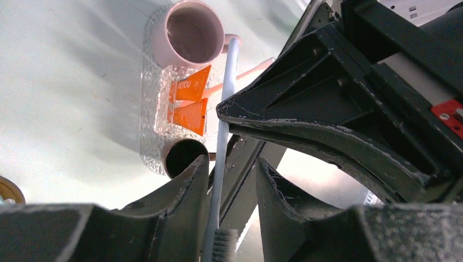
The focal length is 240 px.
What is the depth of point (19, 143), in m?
0.32
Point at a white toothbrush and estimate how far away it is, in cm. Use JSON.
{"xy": [228, 93], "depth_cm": 16.8}
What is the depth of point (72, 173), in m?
0.36
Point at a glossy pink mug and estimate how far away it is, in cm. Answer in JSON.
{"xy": [189, 33], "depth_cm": 39.9}
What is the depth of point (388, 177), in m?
0.09
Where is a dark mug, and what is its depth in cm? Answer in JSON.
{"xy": [183, 158], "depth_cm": 39.7}
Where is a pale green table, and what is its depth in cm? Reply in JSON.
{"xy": [65, 82], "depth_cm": 34.2}
